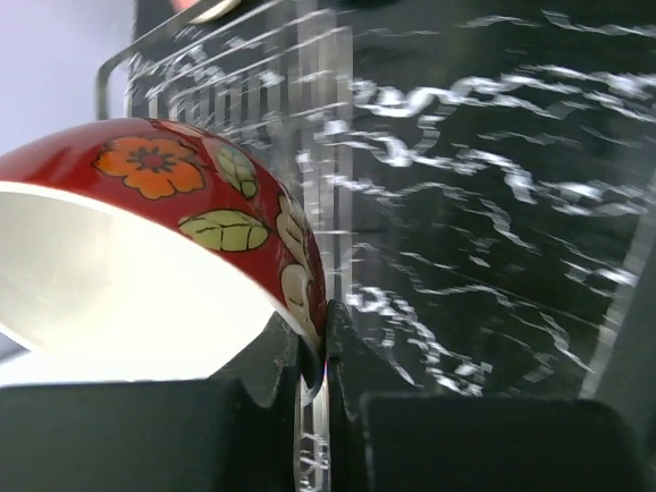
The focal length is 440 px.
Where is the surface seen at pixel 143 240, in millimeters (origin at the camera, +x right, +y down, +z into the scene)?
(-71, -2, 170)

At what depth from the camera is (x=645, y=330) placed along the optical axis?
26.0 cm

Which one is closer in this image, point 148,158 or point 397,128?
point 148,158

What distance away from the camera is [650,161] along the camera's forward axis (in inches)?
10.03

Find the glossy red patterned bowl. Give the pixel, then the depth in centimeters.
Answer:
(175, 210), 9.3 centimeters

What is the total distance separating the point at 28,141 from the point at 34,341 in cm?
59.2

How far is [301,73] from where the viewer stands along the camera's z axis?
43.4cm

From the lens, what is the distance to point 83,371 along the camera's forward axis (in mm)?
160

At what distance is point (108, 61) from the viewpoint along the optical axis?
2.167 feet

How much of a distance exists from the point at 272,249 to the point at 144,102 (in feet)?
2.083

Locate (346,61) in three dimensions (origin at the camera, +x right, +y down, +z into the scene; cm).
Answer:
(1.7, -16.5, 39.6)

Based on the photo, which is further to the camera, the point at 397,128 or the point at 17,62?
the point at 17,62

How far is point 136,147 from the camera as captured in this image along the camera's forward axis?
0.101m

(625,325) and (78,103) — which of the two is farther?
(78,103)

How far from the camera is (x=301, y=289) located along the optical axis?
0.362ft

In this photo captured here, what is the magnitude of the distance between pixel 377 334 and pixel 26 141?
1.850ft

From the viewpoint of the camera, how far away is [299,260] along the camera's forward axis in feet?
0.375

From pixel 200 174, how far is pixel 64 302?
0.309 ft
